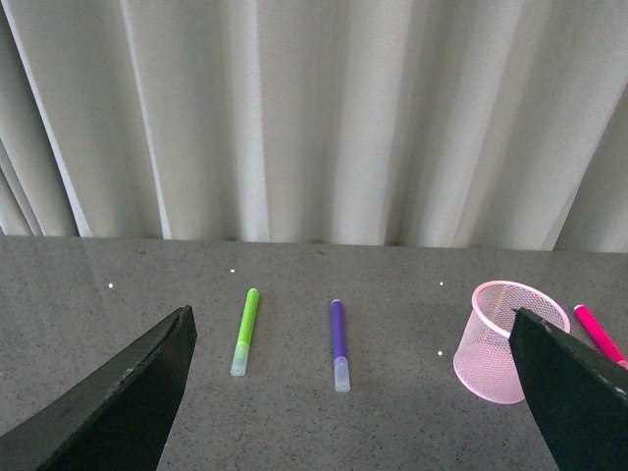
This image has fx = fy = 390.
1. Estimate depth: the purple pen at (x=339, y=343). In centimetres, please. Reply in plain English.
Looking through the camera, the purple pen at (x=339, y=343) is about 45.6 cm away.
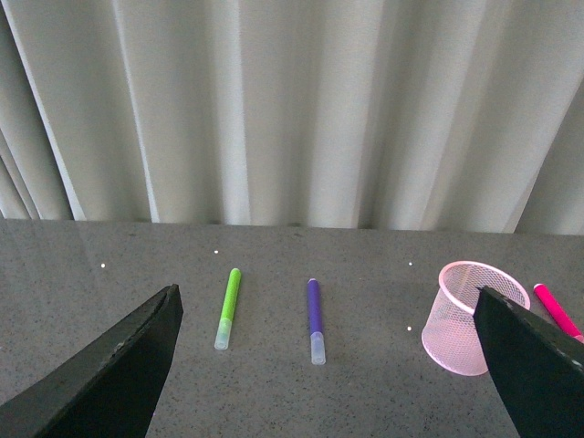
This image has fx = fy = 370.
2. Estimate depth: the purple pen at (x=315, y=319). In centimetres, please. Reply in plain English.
Looking through the camera, the purple pen at (x=315, y=319) is about 45.6 cm away.
